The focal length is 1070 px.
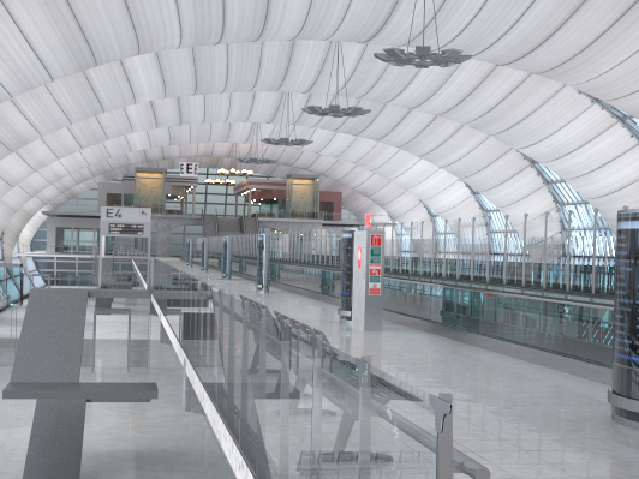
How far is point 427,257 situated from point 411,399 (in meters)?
22.3

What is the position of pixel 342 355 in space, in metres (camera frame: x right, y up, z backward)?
(0.09, -0.46, -4.17)

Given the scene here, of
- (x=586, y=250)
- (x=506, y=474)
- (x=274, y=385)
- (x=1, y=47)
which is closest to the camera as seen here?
(x=274, y=385)

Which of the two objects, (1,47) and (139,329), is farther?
(139,329)

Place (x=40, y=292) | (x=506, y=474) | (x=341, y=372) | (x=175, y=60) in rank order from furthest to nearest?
(x=175, y=60) → (x=40, y=292) → (x=506, y=474) → (x=341, y=372)

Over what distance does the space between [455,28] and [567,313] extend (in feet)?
126

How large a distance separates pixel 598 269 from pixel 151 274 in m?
18.4

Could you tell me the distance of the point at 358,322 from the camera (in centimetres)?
1968

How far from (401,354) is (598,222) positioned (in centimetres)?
382

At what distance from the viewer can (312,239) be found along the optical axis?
4081 centimetres

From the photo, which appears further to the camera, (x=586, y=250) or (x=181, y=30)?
(x=181, y=30)

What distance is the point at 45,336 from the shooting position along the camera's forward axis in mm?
29178

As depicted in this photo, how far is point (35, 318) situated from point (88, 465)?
4538 millimetres

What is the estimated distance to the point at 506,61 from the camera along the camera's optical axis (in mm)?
54358

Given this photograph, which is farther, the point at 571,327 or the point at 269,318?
the point at 571,327

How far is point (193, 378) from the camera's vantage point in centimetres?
1275

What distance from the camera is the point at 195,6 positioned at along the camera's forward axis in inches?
1829

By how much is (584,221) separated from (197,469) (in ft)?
56.8

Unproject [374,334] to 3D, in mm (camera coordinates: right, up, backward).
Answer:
(953, -1651, -18496)

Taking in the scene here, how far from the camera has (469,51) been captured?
5340 centimetres

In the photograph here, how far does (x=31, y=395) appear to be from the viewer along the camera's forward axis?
25271 mm

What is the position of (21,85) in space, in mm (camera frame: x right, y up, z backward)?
(-13434, 6922, -48383)

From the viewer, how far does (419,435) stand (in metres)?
3.07
